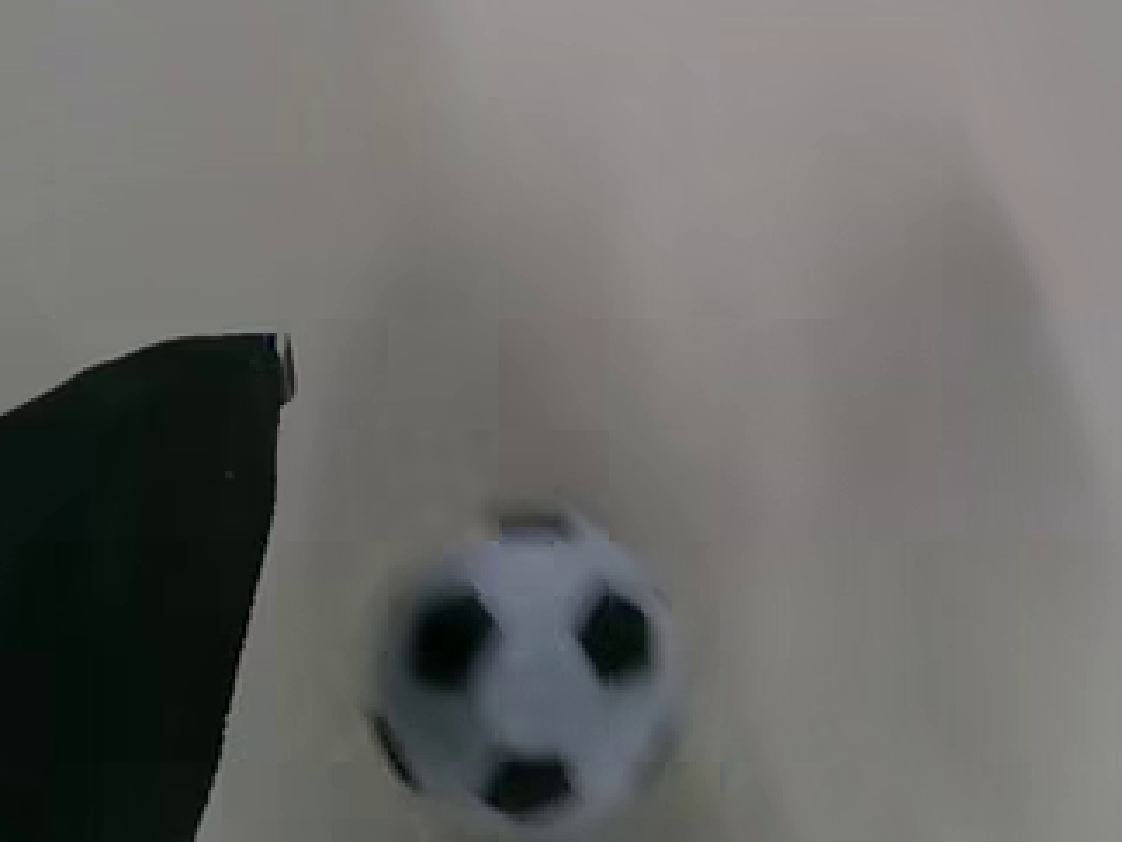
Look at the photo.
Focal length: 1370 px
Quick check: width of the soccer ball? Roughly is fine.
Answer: 23 mm, roughly.
